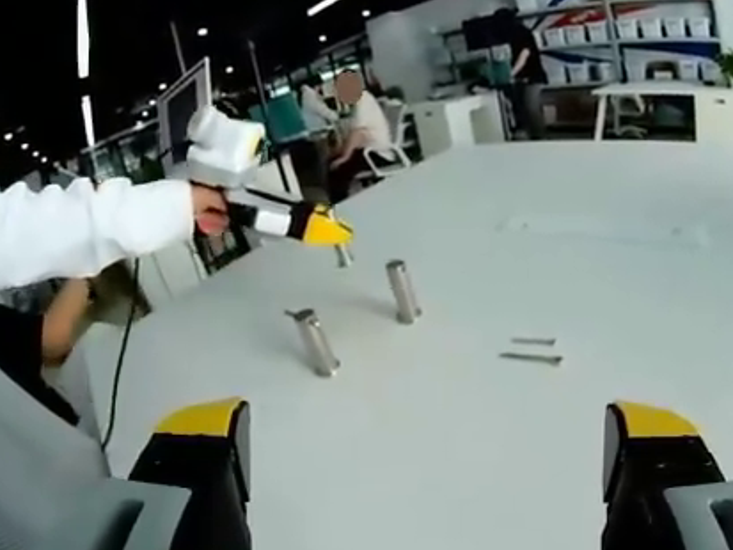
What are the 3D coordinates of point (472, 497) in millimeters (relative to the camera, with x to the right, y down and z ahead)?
(61, 140, 197)

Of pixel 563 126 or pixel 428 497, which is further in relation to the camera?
pixel 563 126

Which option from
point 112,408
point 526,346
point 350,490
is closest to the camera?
point 350,490

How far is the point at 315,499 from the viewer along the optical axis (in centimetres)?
22.7

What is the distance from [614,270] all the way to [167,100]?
1073 millimetres

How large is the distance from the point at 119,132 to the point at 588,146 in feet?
18.38

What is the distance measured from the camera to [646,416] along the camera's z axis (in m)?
0.11

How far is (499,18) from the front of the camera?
316.8 cm

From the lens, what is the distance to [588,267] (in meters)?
0.37

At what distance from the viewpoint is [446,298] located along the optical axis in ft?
1.33

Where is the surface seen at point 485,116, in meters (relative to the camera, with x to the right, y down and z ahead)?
(1.267, -1.713, 3.660)

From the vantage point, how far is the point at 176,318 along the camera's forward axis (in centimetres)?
54.7

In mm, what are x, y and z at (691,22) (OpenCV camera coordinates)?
(4004, -3111, 2517)

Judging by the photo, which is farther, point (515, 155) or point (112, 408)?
point (515, 155)

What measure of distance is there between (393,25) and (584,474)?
6.22 metres

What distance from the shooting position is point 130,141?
429.5cm

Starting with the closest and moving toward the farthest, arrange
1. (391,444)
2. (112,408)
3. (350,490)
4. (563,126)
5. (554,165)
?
(350,490), (391,444), (112,408), (554,165), (563,126)

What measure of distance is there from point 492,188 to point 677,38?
5.03 meters

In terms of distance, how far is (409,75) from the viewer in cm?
523.5

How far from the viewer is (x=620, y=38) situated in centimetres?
336.0

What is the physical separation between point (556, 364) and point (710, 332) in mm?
150

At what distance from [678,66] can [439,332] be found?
537.5 cm

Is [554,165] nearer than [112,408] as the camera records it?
No
